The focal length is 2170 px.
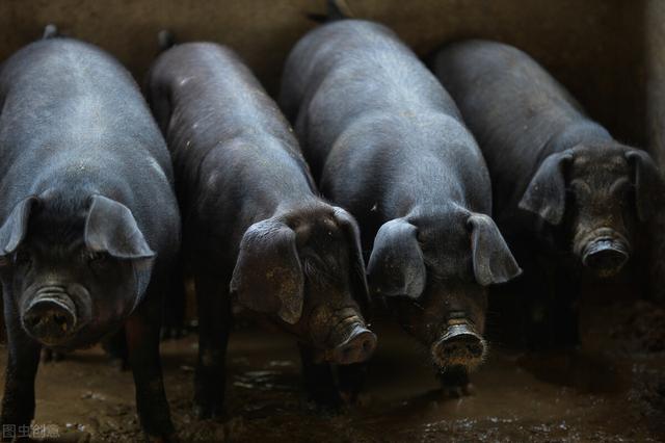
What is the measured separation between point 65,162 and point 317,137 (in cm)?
280

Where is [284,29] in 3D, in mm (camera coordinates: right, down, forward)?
(-306, -1215, 13780)

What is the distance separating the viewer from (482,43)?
45.0 feet

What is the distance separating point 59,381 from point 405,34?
386 centimetres

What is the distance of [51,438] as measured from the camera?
10.1 metres

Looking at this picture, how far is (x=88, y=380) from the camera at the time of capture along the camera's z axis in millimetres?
11428

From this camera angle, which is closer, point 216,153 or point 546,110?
point 216,153

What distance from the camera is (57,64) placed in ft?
37.1

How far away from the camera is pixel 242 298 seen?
923 cm

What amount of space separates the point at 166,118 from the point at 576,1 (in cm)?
318

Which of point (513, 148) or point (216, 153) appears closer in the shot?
point (216, 153)

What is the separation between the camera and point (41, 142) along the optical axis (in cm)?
988

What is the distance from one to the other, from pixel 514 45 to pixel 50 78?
409cm

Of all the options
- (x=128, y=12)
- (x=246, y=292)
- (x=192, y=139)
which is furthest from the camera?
(x=128, y=12)

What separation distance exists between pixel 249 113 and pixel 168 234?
4.46 ft

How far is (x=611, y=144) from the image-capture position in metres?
11.7

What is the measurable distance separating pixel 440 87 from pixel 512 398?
196 centimetres

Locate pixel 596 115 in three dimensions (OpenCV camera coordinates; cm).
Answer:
(171, -68, 1408)

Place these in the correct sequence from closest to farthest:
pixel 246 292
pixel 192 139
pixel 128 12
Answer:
pixel 246 292, pixel 192 139, pixel 128 12

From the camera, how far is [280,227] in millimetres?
9182

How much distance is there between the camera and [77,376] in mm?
11492

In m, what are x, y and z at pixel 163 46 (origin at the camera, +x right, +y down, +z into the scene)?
(-1.02, -1.06, 13.14)

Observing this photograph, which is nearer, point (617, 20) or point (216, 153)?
point (216, 153)
